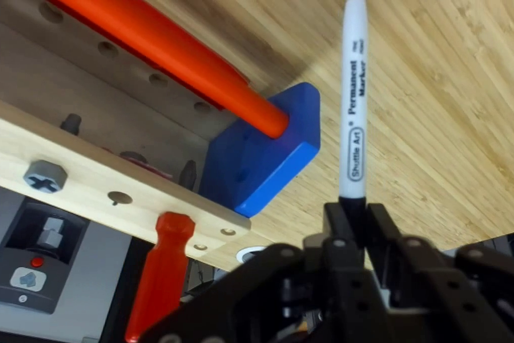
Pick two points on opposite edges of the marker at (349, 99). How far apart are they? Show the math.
Actual size: about 1.1 cm
Edges: (341, 99), (366, 100)
Size in the image = sqrt((366 - 341)^2 + (100 - 99)^2) = 25 px
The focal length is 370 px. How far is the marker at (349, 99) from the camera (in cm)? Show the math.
Depth = focal length * actual size / size in the image = 370 * 1.1 / 25 = 16.3 cm
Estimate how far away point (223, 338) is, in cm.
8.6
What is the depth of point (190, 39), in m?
0.268
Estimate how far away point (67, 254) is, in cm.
63.5
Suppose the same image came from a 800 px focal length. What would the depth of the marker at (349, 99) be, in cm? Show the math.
Depth = focal length * actual size / size in the image = 800 * 1.1 / 25 = 35.2 cm
